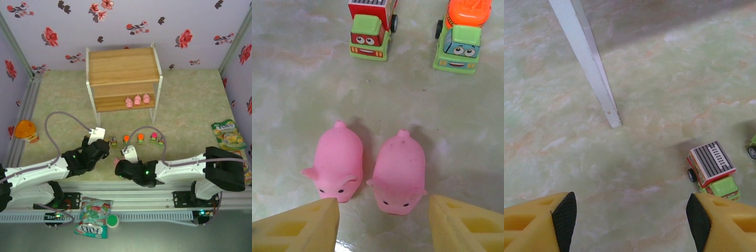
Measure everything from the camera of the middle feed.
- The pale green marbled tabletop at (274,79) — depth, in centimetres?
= 17.3
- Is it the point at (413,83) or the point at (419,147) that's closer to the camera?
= point at (419,147)
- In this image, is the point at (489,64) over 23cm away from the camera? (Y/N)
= N
